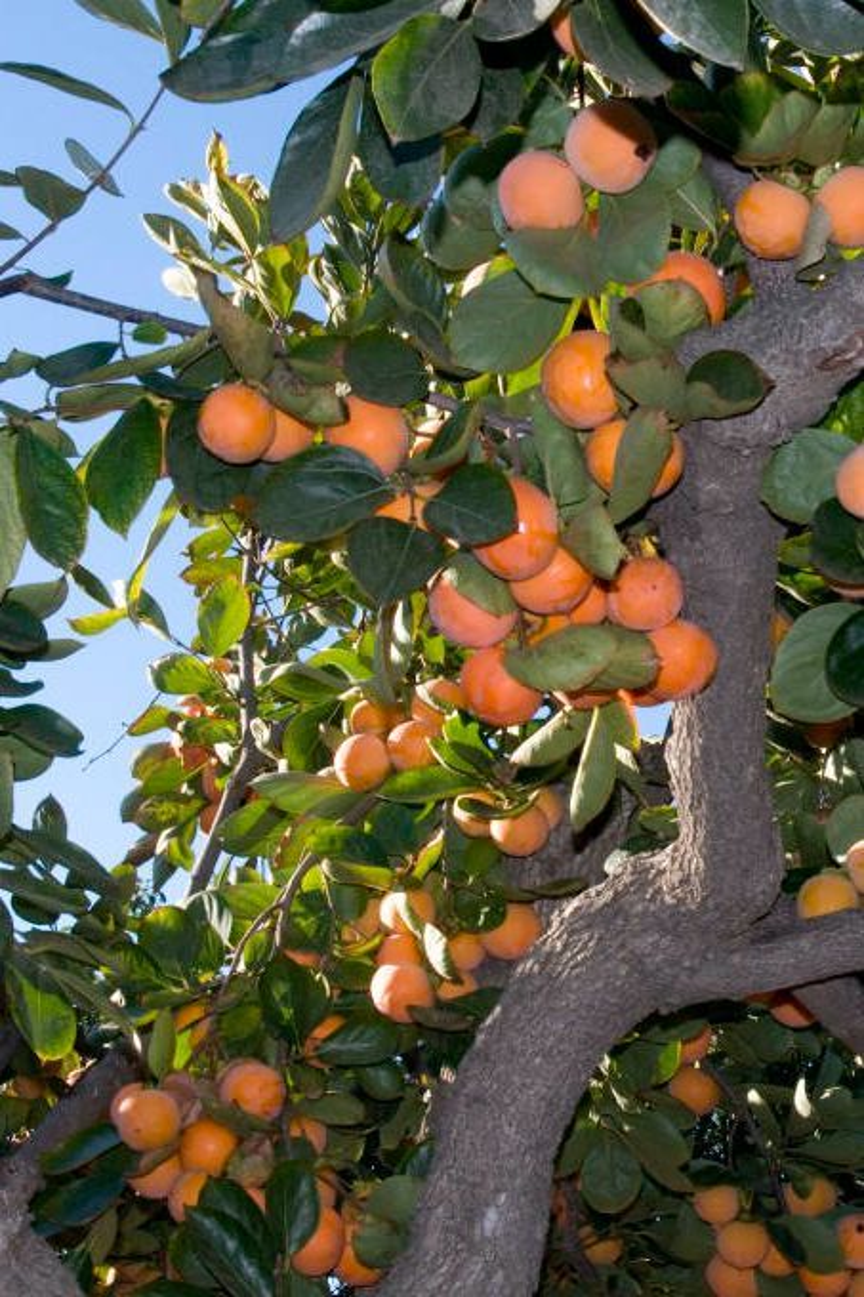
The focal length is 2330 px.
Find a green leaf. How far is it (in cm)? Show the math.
Pixel: (315, 159)
Opposite edges: (281, 241), (351, 75)
Span in the image = √((351 − 281)² + (241 − 75)²) = 180 px
Actual span ≈ 11.2 cm
Distance = focal length × actual span ÷ span in the image = 2330 × 11.2 ÷ 180 = 145.0 cm
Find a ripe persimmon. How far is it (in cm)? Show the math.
Pixel: (523, 536)
Opposite edges: (506, 580), (542, 491)
Span in the image = √((542 − 506)² + (580 − 491)²) = 96 px
Actual span ≈ 6.7 cm
Distance = focal length × actual span ÷ span in the image = 2330 × 6.7 ÷ 96 = 162.6 cm
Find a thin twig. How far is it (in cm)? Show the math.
Pixel: (248, 739)
Opposite edges: (199, 891), (252, 533)
Span in the image = √((252 − 199)² + (891 − 533)²) = 362 px
Actual span ≈ 39.4 cm
Distance = focal length × actual span ÷ span in the image = 2330 × 39.4 ÷ 362 = 253.6 cm
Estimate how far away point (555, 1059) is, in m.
1.96
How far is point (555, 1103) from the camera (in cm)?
195.9
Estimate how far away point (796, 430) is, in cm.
168.3
